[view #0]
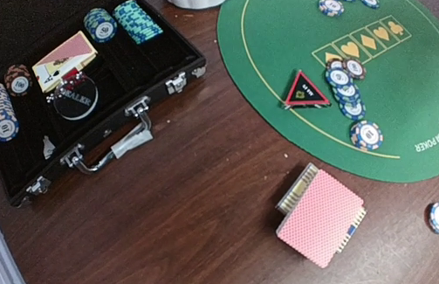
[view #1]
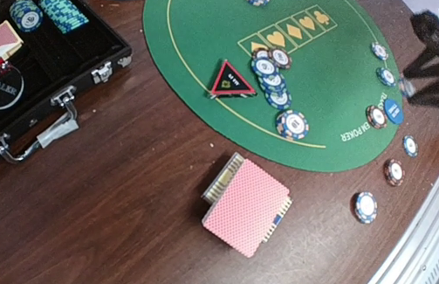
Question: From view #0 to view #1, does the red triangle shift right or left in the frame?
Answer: left

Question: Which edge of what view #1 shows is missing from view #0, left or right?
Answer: right

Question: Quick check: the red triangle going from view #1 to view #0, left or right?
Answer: right

